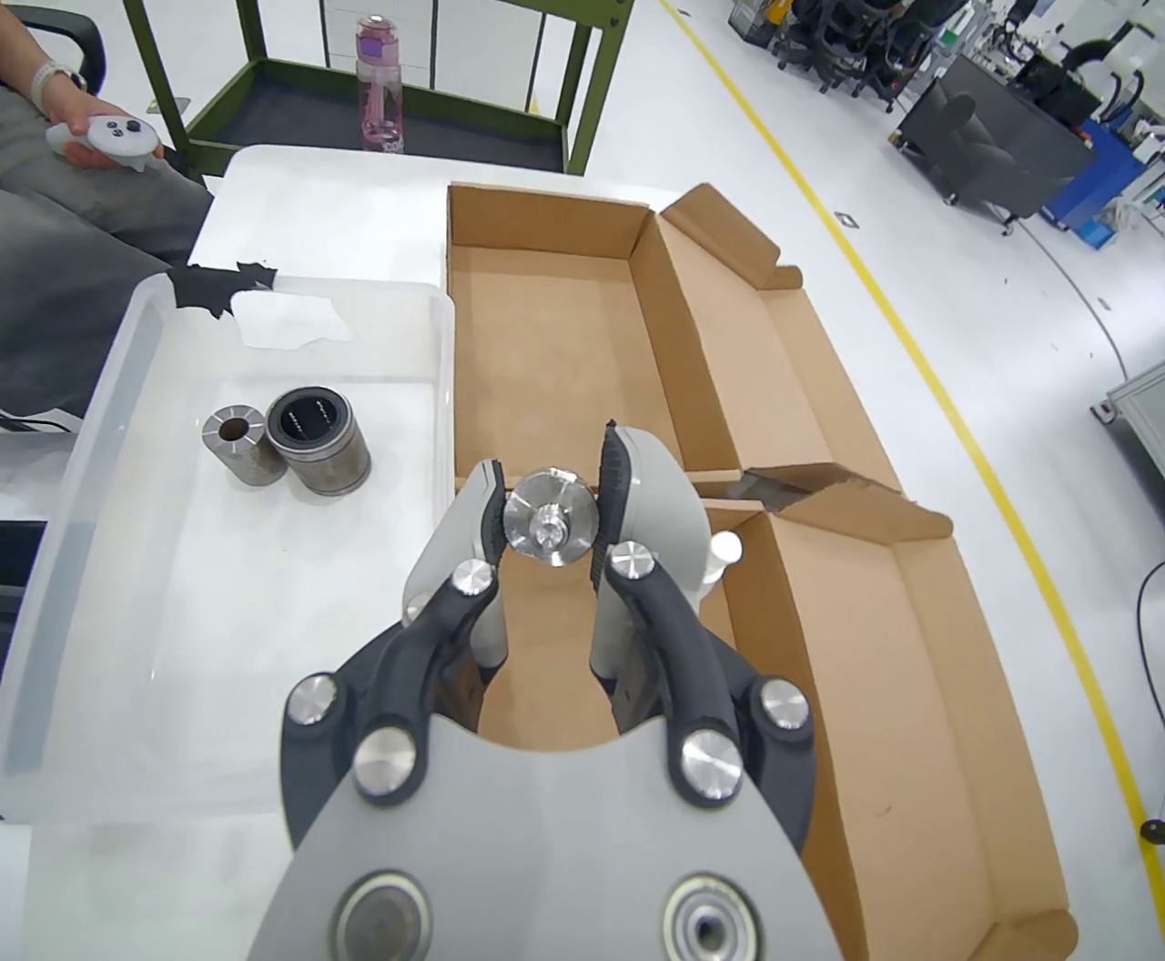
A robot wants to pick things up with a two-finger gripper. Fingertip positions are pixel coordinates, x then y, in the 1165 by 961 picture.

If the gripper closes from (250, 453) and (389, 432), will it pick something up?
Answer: Yes

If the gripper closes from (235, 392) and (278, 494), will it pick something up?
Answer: No

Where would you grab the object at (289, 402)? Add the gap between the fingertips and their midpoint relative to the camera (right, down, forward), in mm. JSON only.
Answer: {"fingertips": [[267, 464], [371, 419]], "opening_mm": 72, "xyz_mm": [-169, -18, 300]}

